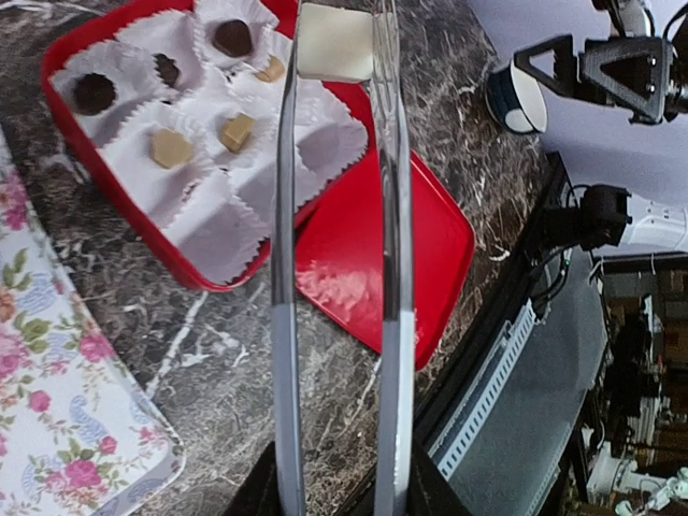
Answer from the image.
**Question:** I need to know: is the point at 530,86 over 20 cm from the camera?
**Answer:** Yes

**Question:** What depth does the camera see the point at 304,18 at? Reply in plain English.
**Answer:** The estimated depth of the point at 304,18 from the camera is 8.6 cm.

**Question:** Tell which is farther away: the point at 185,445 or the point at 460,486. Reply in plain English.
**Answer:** In this photo, of the point at 185,445 and the point at 460,486, the more distant one is the point at 460,486.

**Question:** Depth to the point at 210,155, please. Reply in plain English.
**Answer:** The depth at the point at 210,155 is 23.2 cm.

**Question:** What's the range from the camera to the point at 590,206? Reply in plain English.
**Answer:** The point at 590,206 appears at a camera distance of 43.7 cm.

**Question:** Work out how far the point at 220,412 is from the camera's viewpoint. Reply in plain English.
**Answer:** Along the camera's viewing axis, the point at 220,412 is 24.3 cm out.

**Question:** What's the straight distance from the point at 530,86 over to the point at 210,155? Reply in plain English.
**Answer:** The point at 210,155 lies at a distance from the point at 530,86 of about 46.6 cm.

